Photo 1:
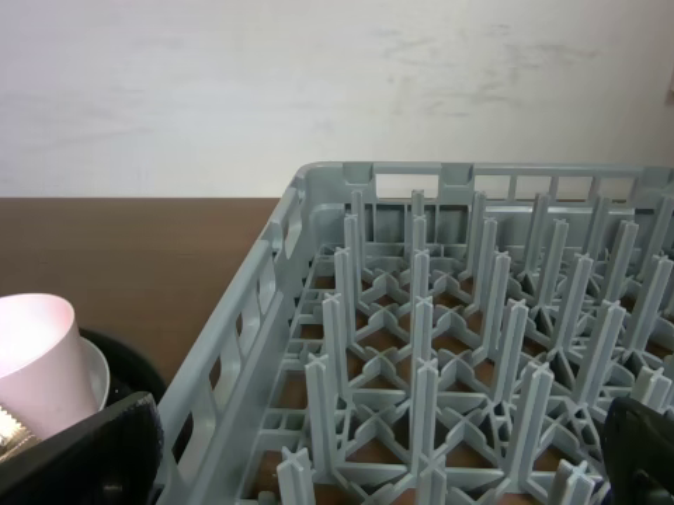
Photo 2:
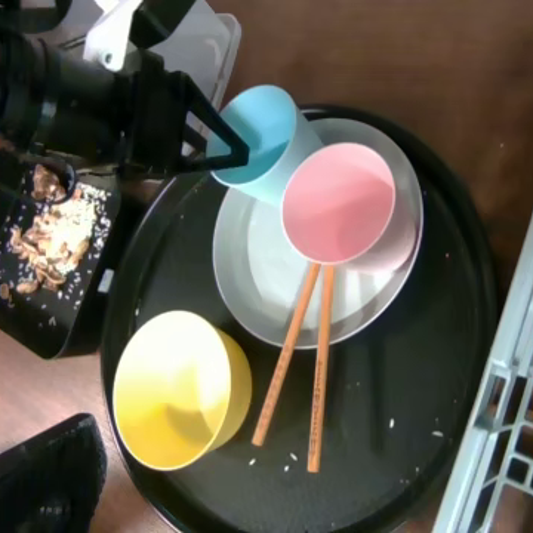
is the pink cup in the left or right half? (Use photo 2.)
Right.
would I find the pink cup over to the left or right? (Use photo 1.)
Left.
